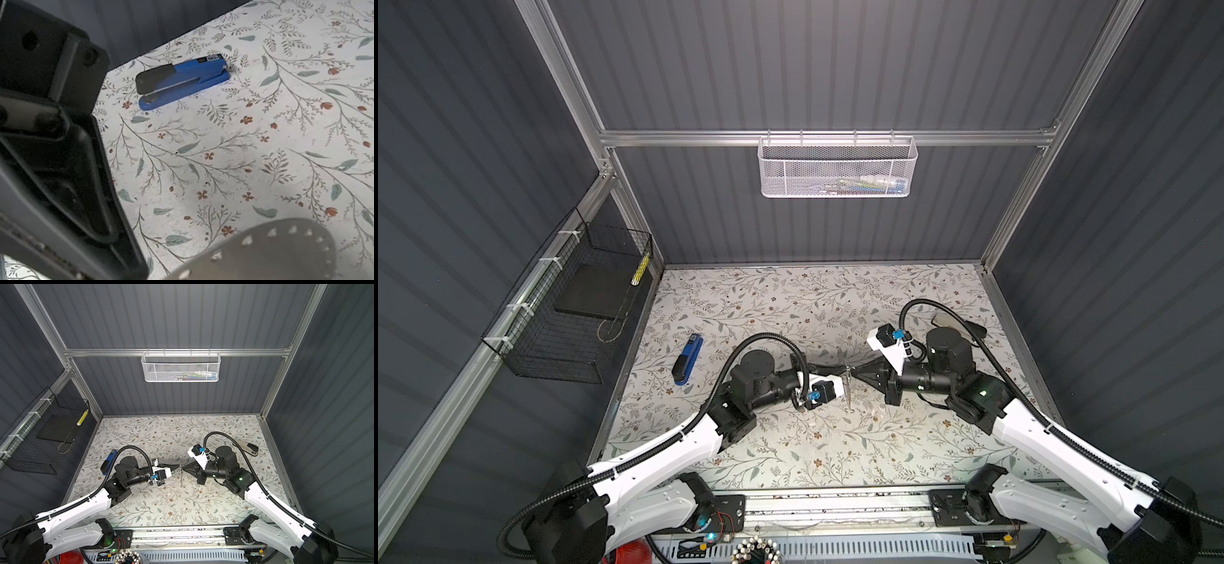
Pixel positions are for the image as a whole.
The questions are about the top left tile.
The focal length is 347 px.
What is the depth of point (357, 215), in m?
0.36
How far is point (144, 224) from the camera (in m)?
0.42
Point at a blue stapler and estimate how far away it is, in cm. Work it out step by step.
Position in the image: (183, 79)
Endpoints: (138, 93), (227, 64)
Span in pixels = sqrt((227 - 138)**2 + (93 - 64)**2) = 94 px
Actual span ~ 14.8 cm
Distance from the camera = focal length * actual span / span in pixels = 347 * 14.8 / 94 = 54.6 cm
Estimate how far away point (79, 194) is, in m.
0.13
